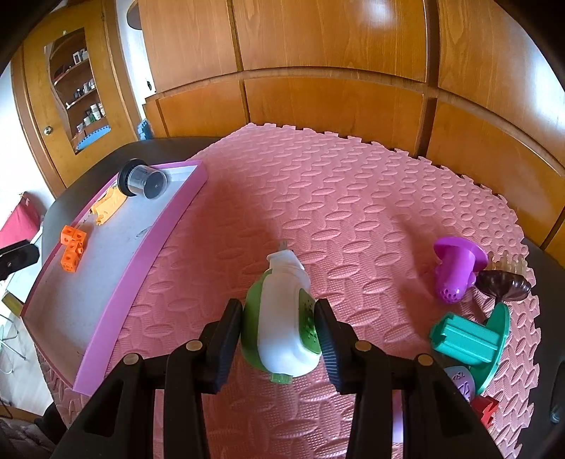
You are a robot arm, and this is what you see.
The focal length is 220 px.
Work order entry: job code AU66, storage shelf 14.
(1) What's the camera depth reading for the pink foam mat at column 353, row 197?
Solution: about 23.6 centimetres
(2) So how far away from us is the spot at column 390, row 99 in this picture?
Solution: about 26.7 centimetres
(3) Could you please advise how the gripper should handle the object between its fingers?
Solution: Hold it firmly but gently around its rounded sides so that it doesn't slip.
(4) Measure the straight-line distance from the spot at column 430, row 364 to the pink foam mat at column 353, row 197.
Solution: about 20.6 centimetres
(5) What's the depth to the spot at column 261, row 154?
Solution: about 32.1 centimetres
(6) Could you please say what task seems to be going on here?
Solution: The gripper seems to be picking up or placing an object while sorting small items.
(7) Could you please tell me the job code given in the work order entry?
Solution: AU66
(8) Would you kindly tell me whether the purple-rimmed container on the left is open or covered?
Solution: It is open at the top.
